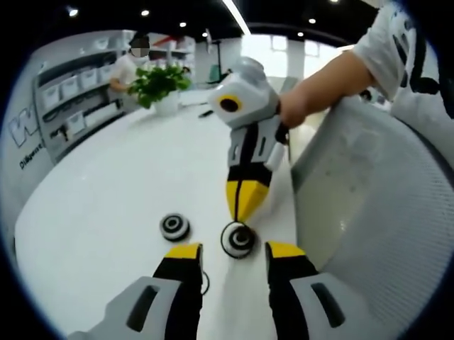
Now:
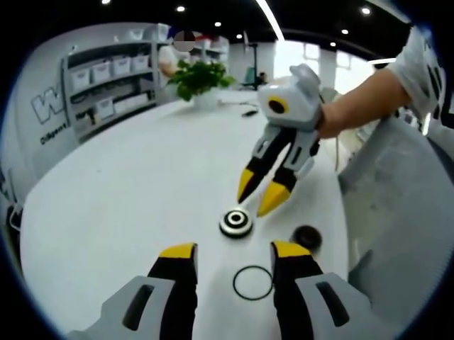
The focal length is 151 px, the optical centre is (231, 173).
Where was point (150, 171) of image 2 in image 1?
[111, 184]
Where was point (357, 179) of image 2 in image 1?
[313, 167]
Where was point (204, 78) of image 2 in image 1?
[162, 84]
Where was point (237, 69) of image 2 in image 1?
[201, 68]
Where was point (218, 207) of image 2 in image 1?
[164, 212]
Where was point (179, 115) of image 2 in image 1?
[144, 123]
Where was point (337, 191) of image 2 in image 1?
[288, 183]
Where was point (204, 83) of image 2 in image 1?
[162, 88]
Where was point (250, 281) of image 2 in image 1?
hidden
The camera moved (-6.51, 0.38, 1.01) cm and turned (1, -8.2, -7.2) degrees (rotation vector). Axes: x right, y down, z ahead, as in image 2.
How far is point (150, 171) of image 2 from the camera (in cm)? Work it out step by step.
Same point in image 1: (111, 184)
Lens distortion: too large to triangulate
Estimated depth: about 30.7 cm
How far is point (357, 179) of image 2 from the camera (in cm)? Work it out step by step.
Same point in image 1: (313, 167)
Lens distortion: too large to triangulate
Estimated depth: about 23.7 cm
